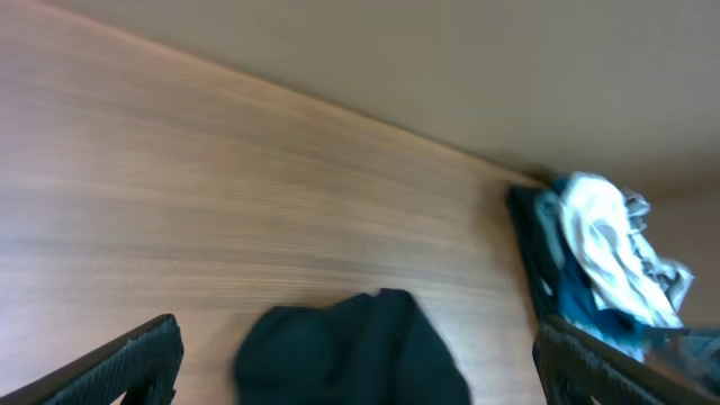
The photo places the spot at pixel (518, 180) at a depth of 68.2 centimeters.
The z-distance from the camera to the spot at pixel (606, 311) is 53.5 centimeters.
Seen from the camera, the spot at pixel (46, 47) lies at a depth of 33.8 centimeters.
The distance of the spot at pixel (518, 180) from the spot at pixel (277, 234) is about 48.9 centimeters.
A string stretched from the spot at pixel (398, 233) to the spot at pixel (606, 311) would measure 34.1 centimeters.
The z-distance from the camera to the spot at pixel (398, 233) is 48.0 centimeters.
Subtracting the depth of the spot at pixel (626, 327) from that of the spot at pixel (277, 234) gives -13.4 centimeters.
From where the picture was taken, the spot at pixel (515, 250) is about 59.8 centimeters away.
